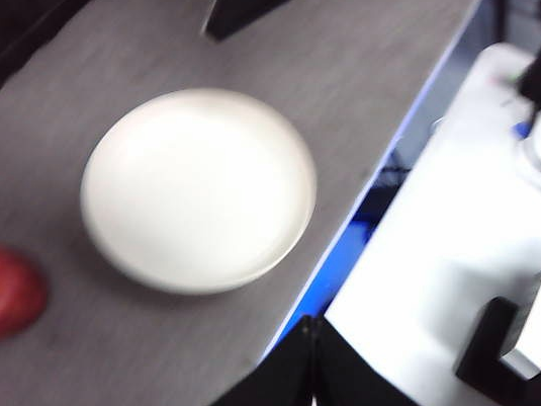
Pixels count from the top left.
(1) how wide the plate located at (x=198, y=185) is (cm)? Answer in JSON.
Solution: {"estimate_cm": 21}
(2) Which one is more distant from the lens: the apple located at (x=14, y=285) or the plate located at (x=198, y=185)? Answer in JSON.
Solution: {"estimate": "plate"}
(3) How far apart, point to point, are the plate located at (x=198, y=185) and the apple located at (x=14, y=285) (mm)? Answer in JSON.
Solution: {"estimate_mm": 166}
